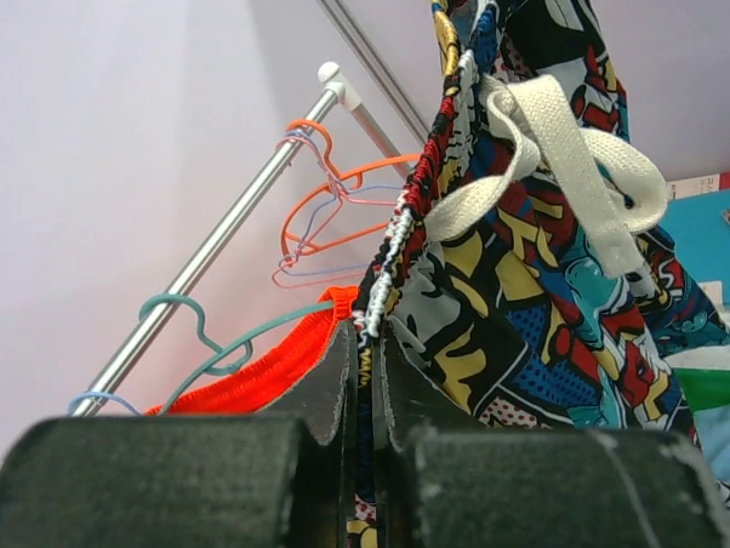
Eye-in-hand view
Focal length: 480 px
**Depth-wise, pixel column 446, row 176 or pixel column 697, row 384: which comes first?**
Of the two, pixel column 446, row 176 and pixel column 697, row 384, the one nearest the camera is pixel column 446, row 176.

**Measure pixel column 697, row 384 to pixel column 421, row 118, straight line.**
The vector from pixel column 697, row 384 to pixel column 421, row 118 has a length of 27.8 in.

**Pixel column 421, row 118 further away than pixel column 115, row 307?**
Yes

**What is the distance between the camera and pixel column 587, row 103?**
The range from the camera to pixel column 587, row 103 is 9.1 in.

